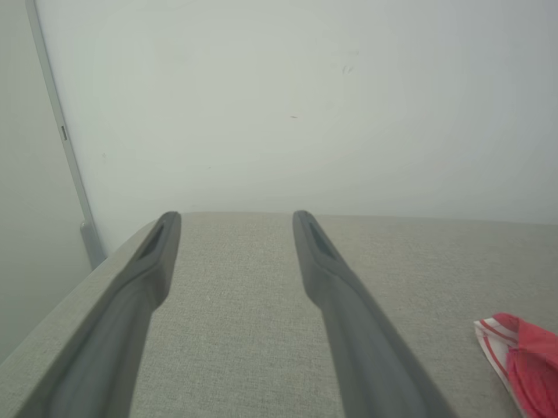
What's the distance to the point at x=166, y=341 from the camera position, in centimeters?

27.5 centimeters.

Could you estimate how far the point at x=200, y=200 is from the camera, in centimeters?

74.2 centimeters.

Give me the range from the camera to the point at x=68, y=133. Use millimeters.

698 millimeters.

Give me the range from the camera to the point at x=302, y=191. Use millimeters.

699 millimeters.

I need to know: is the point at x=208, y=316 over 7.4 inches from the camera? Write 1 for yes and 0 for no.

1

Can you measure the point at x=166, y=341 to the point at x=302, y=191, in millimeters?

489 millimeters.

